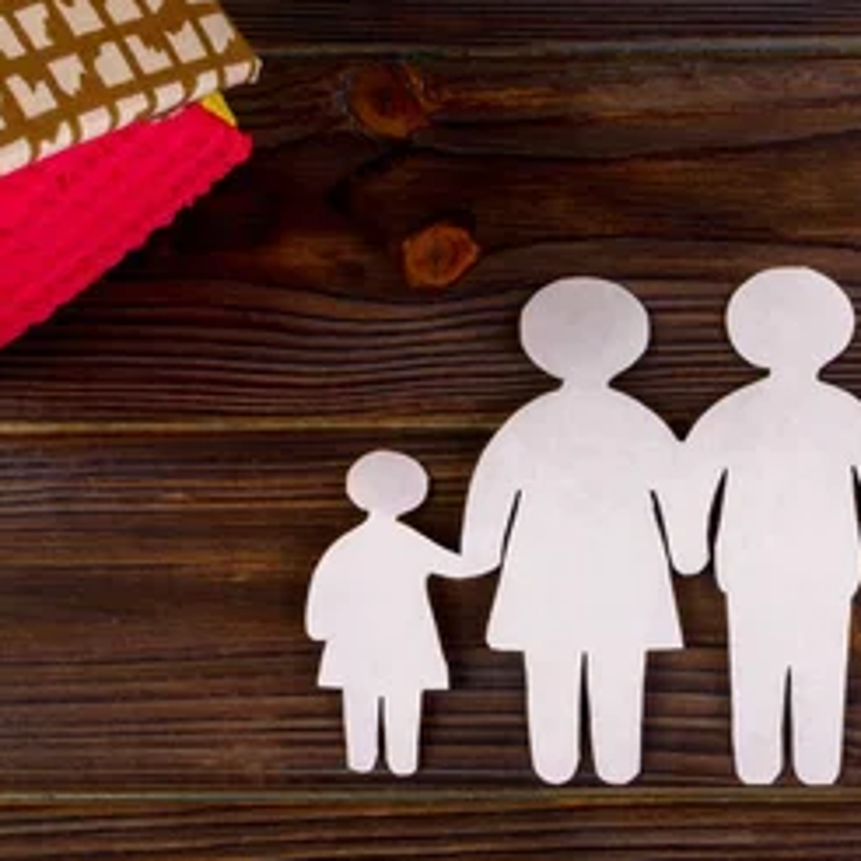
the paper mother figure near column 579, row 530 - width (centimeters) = 4.2
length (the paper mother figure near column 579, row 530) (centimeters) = 9.7
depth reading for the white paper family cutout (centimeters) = 44.8
